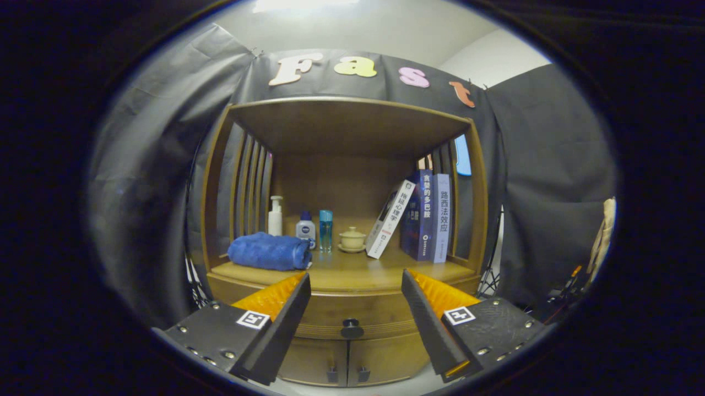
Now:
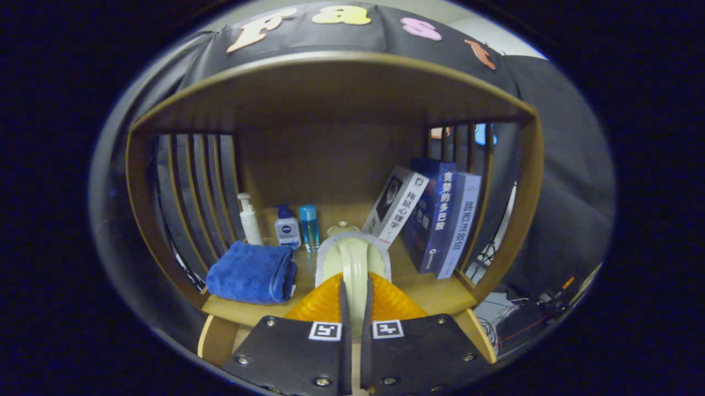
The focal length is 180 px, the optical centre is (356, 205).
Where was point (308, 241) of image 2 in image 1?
[321, 243]
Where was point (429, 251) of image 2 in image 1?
[422, 237]
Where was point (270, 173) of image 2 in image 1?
[297, 188]
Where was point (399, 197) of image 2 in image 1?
[395, 199]
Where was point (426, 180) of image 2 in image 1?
[413, 185]
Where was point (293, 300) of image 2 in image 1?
[308, 270]
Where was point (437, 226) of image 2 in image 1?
[425, 215]
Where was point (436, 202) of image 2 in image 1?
[421, 196]
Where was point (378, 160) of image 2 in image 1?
[380, 184]
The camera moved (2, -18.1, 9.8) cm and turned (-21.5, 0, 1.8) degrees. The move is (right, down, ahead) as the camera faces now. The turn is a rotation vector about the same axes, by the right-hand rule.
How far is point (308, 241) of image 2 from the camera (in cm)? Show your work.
Same point in image 1: (321, 243)
Lens distortion: too large to triangulate
Estimated depth ≈ 43.5 cm
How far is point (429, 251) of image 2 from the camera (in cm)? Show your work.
Same point in image 1: (422, 237)
Lens distortion: too large to triangulate
Estimated depth ≈ 32.9 cm
